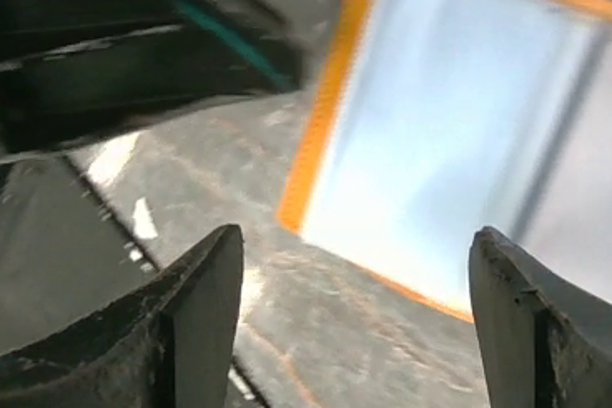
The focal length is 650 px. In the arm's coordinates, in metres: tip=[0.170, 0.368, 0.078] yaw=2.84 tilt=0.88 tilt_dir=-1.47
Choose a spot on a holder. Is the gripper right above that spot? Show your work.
Holder: at (582, 165)
Spot straight below the gripper: (430, 207)
Offset right in the image ≈ 0.044 m
Offset up in the image ≈ 0.015 m
Image right, in the arm's axes = (cos(yaw), sin(yaw)) = (cos(2.84), sin(2.84)) = (-0.955, 0.297)
Image up, in the arm's axes = (-sin(yaw), cos(yaw)) = (-0.297, -0.955)
Move = offset right × image right + offset up × image up = 0.044 × (-0.955, 0.297) + 0.015 × (-0.297, -0.955) = (-0.046, -0.001) m
Target = tip + move = (0.170, 0.368) + (-0.046, -0.001) = (0.124, 0.367) m
Distance to move = √((-0.046)² + (-0.001)²) = 0.046 m
Lined up (within 0.02 m)? 0.046 ≥ 0.02, so no
